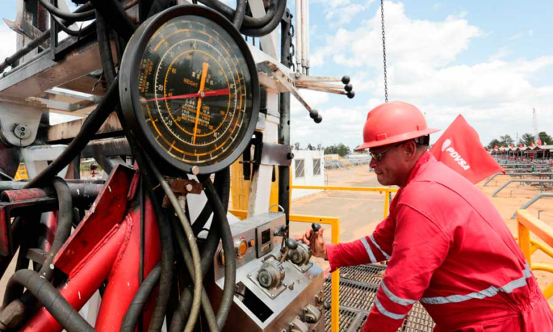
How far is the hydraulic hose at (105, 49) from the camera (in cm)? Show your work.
Endpoints: (98, 12), (110, 85)
Real span ≈ 25.2 cm
Span in pixels = √((110 − 98)² + (85 − 12)²) = 74 px
Focal length ≈ 300 px
Distance from the camera = focal length × real span ÷ span in pixels = 300 × 25.2 ÷ 74 = 102.2 cm
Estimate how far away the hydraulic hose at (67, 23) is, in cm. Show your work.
Endpoints: (50, 16), (94, 26)
Real span ≈ 19.6 cm
Span in pixels = √((94 − 50)² + (26 − 16)²) = 45 px
Distance from the camera = focal length × real span ÷ span in pixels = 300 × 19.6 ÷ 45 = 130.7 cm
